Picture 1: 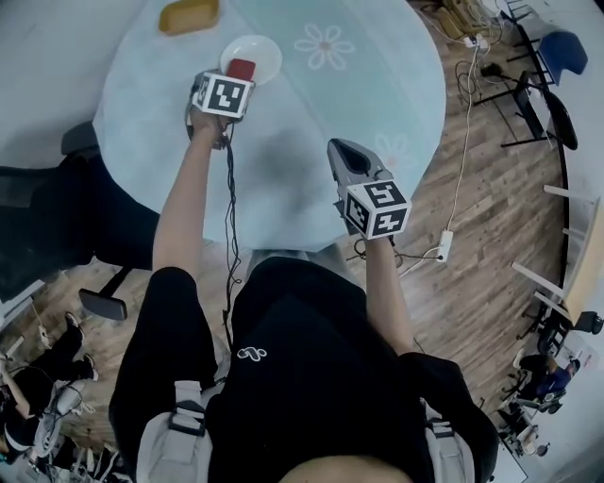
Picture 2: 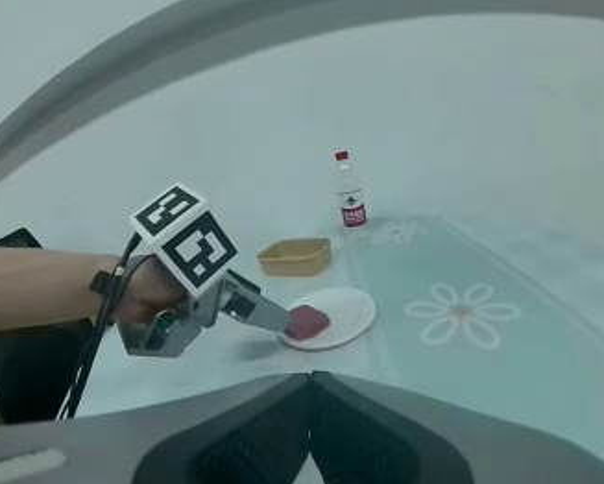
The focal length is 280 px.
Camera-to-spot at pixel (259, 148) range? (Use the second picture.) 810mm
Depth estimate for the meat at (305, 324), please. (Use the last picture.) 390mm
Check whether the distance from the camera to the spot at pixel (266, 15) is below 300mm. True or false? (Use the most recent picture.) false
